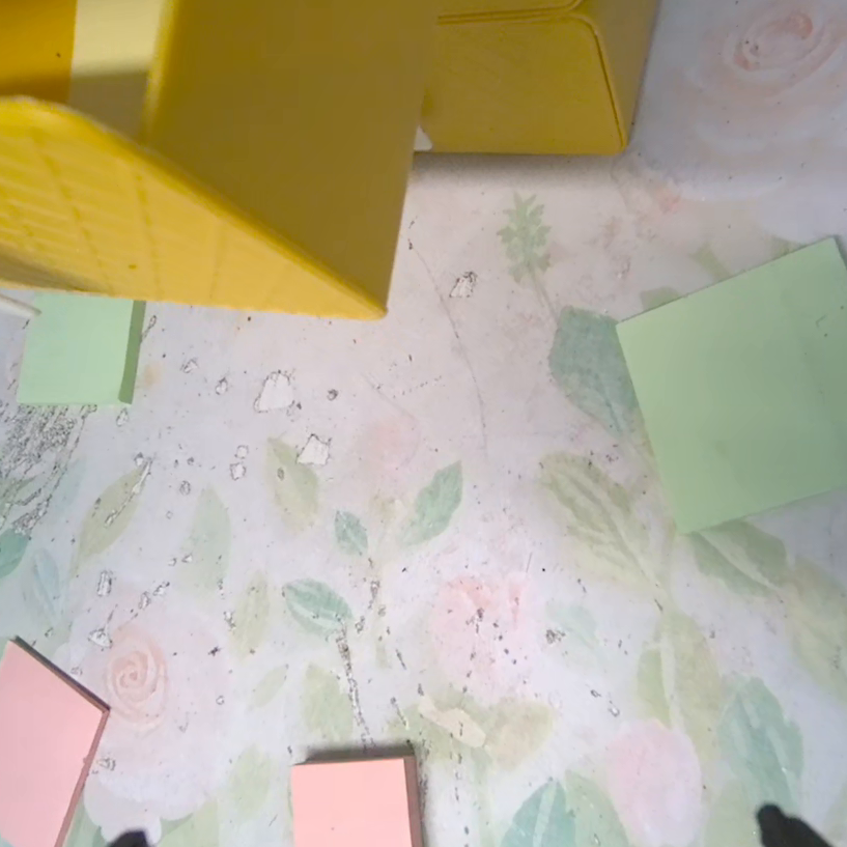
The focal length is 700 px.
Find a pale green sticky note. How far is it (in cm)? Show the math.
Pixel: (774, 416)
Edge pixels: (725, 280), (802, 498)
Size in the image = √((802 − 725)² + (498 − 280)²) = 231 px
Actual size ≈ 7.6 cm
Depth = focal length × actual size ÷ size in the image = 700 × 7.6 ÷ 231 = 23.0 cm
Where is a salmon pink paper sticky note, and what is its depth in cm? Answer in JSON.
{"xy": [28, 761], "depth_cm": 34.5}
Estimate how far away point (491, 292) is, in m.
0.290
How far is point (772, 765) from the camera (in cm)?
22.5
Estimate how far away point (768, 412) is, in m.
0.240
